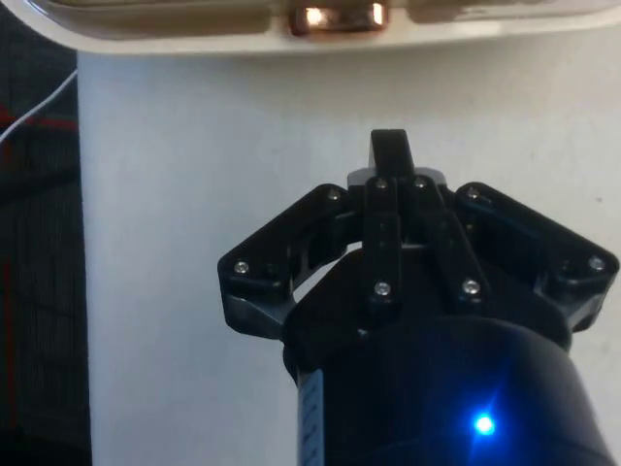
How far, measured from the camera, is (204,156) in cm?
43.4

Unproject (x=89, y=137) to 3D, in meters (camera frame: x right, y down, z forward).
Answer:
(-0.165, -0.079, 0.441)

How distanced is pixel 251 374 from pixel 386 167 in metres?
0.310

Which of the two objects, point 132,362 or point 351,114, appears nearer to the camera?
point 351,114

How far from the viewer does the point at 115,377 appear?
19.27 inches

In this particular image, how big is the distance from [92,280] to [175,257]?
0.072m

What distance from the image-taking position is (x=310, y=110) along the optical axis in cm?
41.7

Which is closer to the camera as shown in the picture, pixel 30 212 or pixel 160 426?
pixel 160 426

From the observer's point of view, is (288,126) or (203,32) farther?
(288,126)

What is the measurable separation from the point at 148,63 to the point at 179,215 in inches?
4.34

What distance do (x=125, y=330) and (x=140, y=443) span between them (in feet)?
0.334

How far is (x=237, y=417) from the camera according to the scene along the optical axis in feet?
1.595

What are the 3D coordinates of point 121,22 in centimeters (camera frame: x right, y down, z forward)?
(-9.0, -10.4, 28.0)

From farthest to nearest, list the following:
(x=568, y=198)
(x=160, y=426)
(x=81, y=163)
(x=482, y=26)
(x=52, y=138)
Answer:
(x=52, y=138) > (x=160, y=426) > (x=81, y=163) > (x=568, y=198) > (x=482, y=26)

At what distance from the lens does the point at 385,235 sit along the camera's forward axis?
0.162 meters

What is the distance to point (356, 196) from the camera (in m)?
0.196

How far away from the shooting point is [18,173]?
1283 millimetres

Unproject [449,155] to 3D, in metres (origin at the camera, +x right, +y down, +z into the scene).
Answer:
(0.096, -0.061, 0.413)

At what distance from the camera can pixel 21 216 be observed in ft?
4.301

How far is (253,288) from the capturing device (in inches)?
6.58

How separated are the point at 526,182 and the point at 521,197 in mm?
11

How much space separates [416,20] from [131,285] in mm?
306

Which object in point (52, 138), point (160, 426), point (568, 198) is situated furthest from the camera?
point (52, 138)
